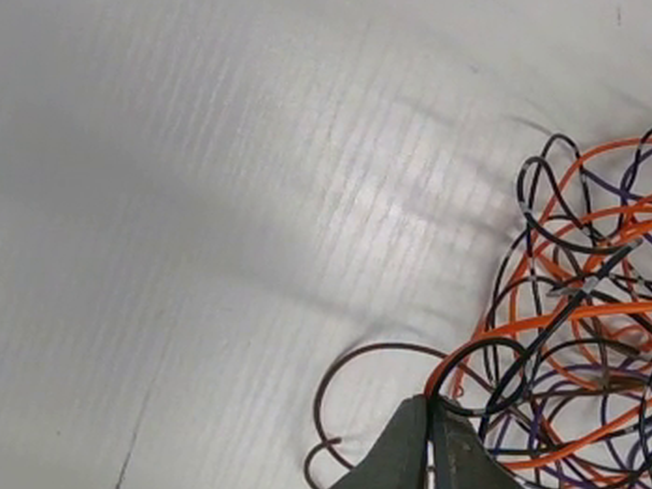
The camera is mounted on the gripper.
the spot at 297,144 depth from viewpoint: 220 mm
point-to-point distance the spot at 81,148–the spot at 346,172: 72 mm
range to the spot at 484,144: 228 mm
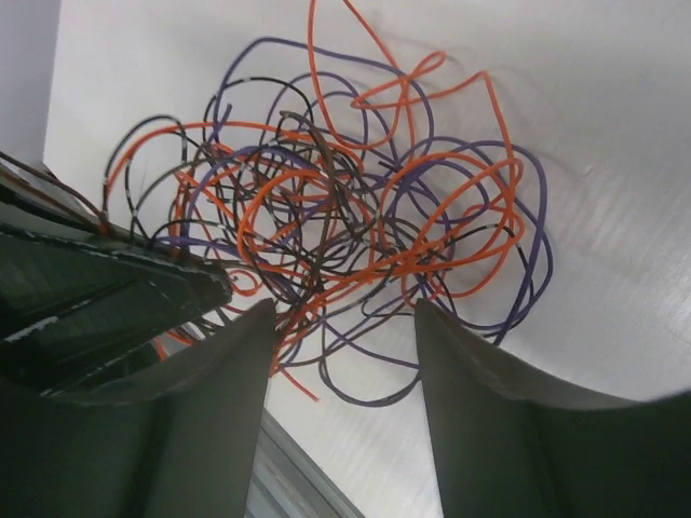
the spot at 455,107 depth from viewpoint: 189 mm
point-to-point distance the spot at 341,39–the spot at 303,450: 241 mm
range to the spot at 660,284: 150 mm
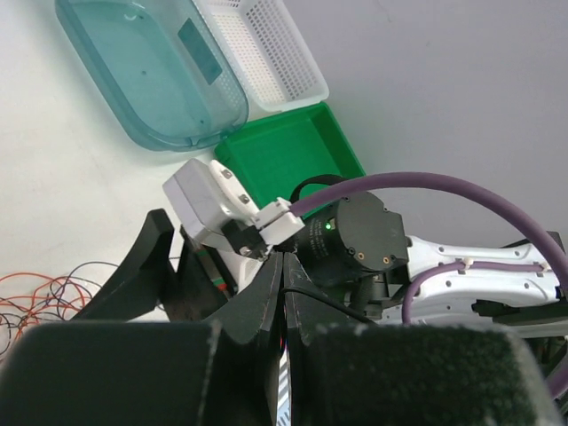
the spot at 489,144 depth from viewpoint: 721 mm
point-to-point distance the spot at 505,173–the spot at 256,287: 787 mm
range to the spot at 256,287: 101 mm
